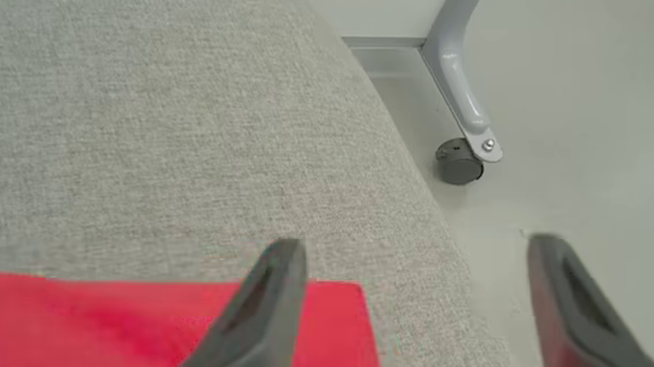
Of the spot at (1, 159) and the spot at (223, 129), the more distant from the viewpoint is the spot at (223, 129).
Of the spot at (115, 11) and the spot at (24, 239), the more distant from the viewpoint is the spot at (115, 11).
The z-distance from the camera to the spot at (191, 132) is 0.24 m.
The real-world distance between the spot at (115, 11) and the spot at (24, 239) is approximately 0.12 m.
The depth of the spot at (354, 228) is 0.23 m.
In camera coordinates, the spot at (139, 143) has a depth of 0.23 m.
Measured in 3D, the distance from the spot at (354, 228) to the spot at (1, 159) is 0.12 m.
